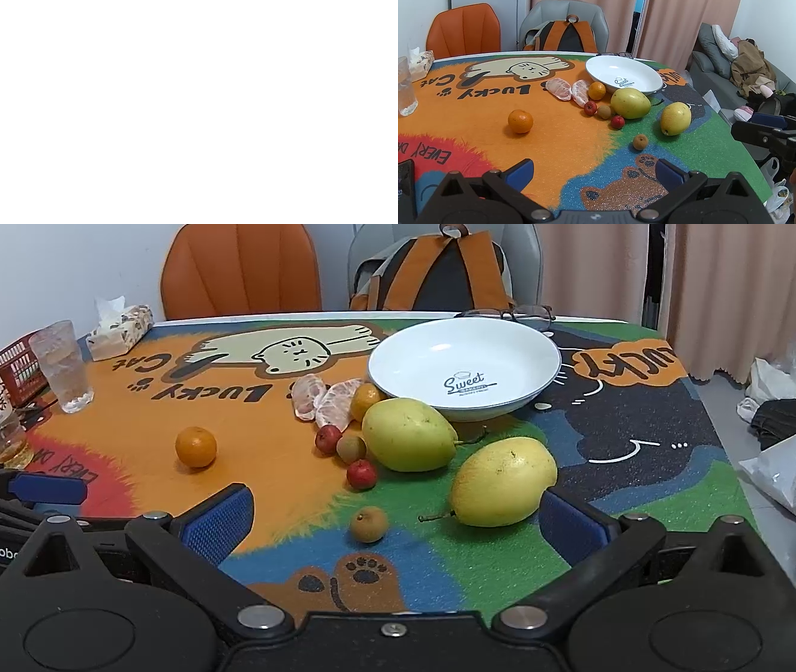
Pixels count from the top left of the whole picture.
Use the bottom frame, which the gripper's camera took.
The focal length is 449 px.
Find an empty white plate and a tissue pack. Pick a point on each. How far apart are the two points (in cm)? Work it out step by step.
Empty white plate: pixel (465, 367), depth: about 51.7 cm
Tissue pack: pixel (120, 331), depth: about 70.3 cm
Offset in the image plane: about 58.7 cm
Depth offset = 70.3 - 51.7 = 18.6 cm
Total distance = sqrt(offset in the image plane^2 + depth offset^2) = sqrt(58.7^2 + 18.6^2) = 61.6 cm
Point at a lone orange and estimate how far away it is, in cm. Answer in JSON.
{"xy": [195, 447], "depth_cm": 39.7}
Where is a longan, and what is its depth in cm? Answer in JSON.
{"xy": [367, 524], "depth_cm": 30.7}
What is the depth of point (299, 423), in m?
0.466
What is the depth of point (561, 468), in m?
0.360
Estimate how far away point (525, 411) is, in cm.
43.8
